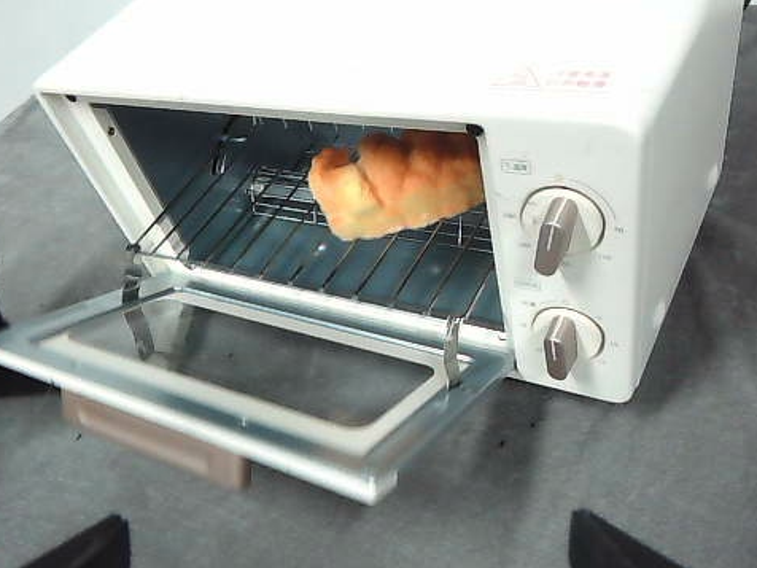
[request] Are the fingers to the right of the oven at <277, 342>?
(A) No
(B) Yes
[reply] B
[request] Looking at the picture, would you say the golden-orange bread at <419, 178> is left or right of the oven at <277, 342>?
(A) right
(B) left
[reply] A
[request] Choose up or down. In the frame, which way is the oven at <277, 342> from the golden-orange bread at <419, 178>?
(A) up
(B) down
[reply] B
